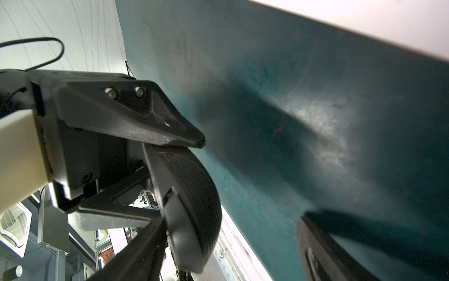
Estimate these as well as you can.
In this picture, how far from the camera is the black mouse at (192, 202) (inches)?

3.0 inches

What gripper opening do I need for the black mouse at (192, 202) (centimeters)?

3.1 centimeters

